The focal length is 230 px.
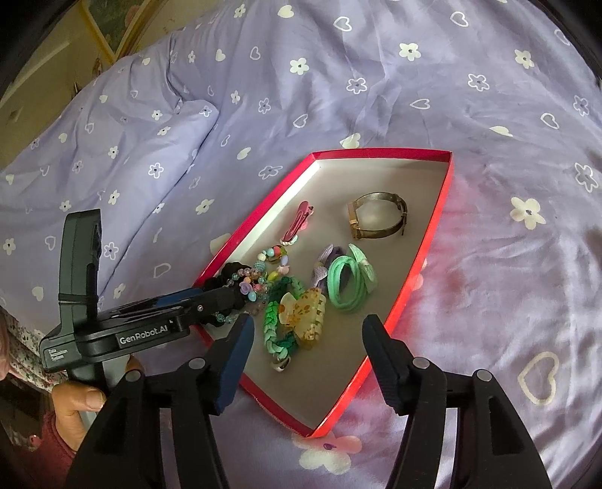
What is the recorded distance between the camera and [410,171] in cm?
24.0

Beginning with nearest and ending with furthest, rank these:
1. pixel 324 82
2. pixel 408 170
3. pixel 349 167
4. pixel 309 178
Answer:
pixel 408 170
pixel 349 167
pixel 309 178
pixel 324 82

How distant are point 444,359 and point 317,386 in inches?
3.48

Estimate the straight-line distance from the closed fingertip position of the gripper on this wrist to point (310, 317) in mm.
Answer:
31

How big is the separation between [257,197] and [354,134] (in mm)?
195

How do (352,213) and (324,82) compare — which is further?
(324,82)

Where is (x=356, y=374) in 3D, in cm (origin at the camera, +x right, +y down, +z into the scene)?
(2.8, 6.4, 11.4)

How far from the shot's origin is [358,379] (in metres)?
0.12

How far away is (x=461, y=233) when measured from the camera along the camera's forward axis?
0.17 metres

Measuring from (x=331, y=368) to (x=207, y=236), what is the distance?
280 millimetres

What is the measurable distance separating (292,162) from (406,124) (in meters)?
0.20

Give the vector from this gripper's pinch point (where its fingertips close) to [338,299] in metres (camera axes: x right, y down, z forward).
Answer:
(0.024, -0.004, 0.048)

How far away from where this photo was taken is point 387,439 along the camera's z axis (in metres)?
0.10

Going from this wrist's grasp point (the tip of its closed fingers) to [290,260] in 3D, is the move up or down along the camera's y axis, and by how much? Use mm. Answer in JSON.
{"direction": "up", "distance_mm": 33}

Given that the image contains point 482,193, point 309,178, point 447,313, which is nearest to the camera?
point 447,313

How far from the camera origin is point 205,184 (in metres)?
0.46

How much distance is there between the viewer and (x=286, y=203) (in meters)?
0.32

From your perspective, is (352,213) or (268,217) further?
(268,217)

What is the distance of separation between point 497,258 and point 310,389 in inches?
7.02

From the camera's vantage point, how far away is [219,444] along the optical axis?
0.343ft

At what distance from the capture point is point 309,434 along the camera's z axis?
0.336 ft

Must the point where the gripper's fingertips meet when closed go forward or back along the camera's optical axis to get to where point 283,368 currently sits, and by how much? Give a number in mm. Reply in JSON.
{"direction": "forward", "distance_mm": 27}

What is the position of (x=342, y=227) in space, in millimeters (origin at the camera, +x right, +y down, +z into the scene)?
(39, -32, 239)

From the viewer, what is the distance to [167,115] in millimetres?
634

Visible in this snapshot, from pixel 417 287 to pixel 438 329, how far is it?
0.04 m

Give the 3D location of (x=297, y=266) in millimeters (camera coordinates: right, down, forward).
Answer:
(-8, 9, 233)

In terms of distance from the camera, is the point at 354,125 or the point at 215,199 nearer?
the point at 354,125
